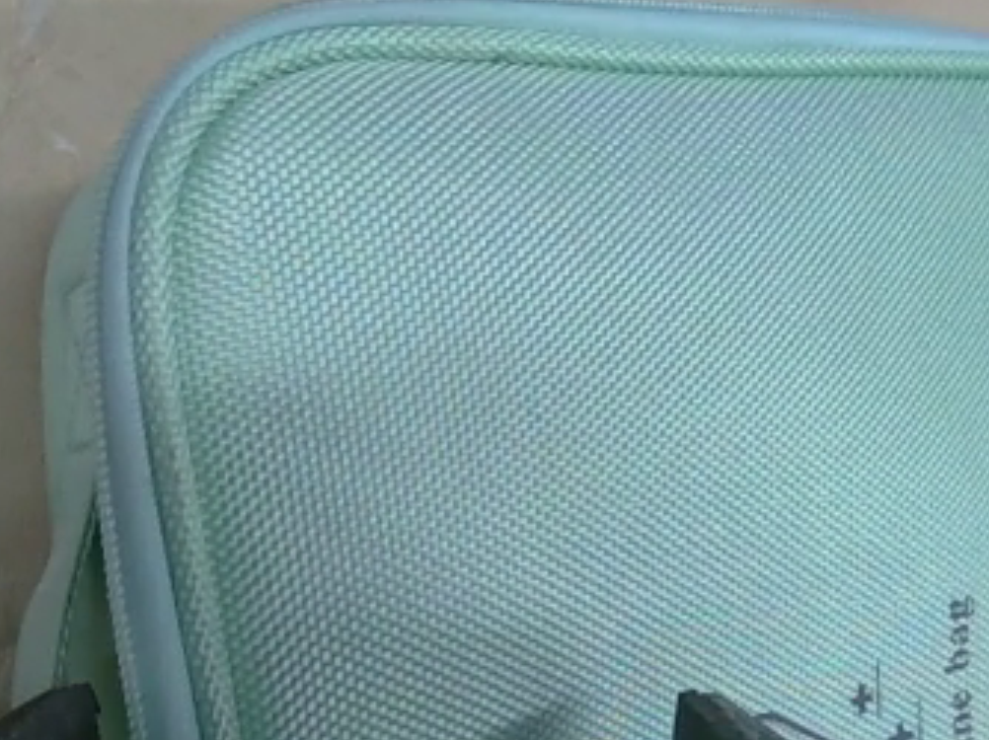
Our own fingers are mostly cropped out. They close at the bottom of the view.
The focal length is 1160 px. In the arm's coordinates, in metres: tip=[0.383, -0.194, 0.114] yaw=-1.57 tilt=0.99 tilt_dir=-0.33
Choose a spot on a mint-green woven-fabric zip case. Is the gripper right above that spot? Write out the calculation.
Mint-green woven-fabric zip case: pixel (540, 365)
Going straight down, the gripper lands at: (375, 710)
Gap right in the picture ≈ 0.024 m
Gap up in the picture ≈ 0.047 m
Picture right, in the arm's axes = (cos(yaw), sin(yaw)) = (cos(-1.57), sin(-1.57)) = (0.001, -1.000)
Picture up, in the arm's axes = (-sin(yaw), cos(yaw)) = (1.000, 0.001)
Move = gap right * picture right + gap up * picture up = 0.024 * (0.001, -1.000) + 0.047 * (1.000, 0.001) = (0.047, -0.024) m
Goal = tip + move = (0.383, -0.194) + (0.047, -0.024) = (0.430, -0.218) m
Length of the move = sqrt(0.047^2 + (-0.024)^2) = 0.053 m
Lined up (within 0.02 m)? 0.053 >= 0.02, so no
